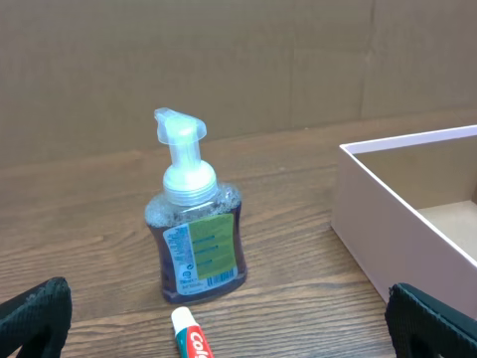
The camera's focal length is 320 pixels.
fingertips to the soap pump bottle under 98 millimeters?
no

Estimate the sideways and vertical offset of the toothpaste cap @ (183, 319) from the gripper's line of sight.
left: 39 millimeters, then down: 146 millimeters

How far forward along the gripper's axis does the toothpaste tube sit relative to the gripper's fingertips?
96 millimeters

If the gripper were to line up with the toothpaste tube, would it shift left or right?
left

In the wrist camera, up or down from the end effector centerline, how far is the toothpaste tube?
down: 144 millimeters

How much does the wrist need to advance for the fingertips to be even with the toothpaste cap @ (183, 319)?
115 millimeters

